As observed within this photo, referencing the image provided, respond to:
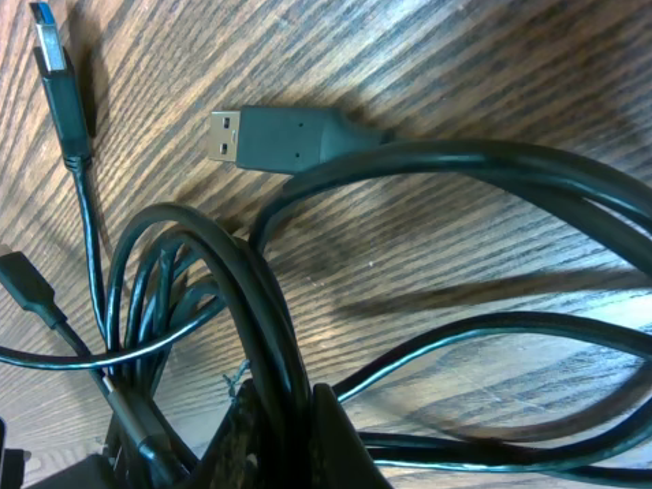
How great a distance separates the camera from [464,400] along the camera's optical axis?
0.125 meters

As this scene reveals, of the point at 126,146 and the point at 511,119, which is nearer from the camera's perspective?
the point at 511,119

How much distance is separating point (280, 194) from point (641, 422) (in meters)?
0.094

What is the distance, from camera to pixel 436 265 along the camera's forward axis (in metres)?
0.106

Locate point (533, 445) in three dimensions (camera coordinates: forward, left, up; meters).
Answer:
(0.122, -0.056, -0.054)

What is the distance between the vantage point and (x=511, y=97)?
0.268 feet

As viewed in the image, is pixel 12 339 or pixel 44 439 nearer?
pixel 12 339

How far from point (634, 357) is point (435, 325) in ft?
0.138

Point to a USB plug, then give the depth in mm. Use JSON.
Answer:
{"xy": [278, 135], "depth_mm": 103}

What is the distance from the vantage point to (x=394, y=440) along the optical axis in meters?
0.139

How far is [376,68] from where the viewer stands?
8.9cm

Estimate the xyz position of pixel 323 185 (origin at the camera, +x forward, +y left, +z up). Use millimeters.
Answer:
(100, 1, 13)

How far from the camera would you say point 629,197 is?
0.250 ft

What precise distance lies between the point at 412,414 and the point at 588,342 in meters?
0.060

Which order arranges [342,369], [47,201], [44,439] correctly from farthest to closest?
[44,439], [47,201], [342,369]

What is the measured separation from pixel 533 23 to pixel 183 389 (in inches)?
7.25

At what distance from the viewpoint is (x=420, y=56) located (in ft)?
0.277

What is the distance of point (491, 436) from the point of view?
128 mm
